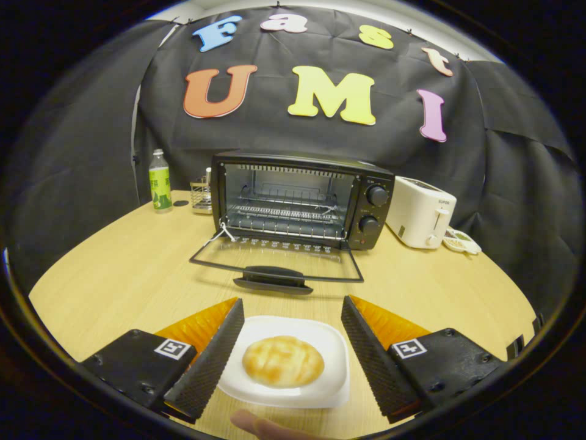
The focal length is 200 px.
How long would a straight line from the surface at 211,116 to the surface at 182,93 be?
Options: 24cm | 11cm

24cm

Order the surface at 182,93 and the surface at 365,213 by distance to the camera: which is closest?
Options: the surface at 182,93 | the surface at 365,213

the surface at 365,213

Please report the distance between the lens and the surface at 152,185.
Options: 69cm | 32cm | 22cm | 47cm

47cm

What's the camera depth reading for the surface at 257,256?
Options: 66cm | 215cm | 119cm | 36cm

36cm

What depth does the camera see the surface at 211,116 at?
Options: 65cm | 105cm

65cm

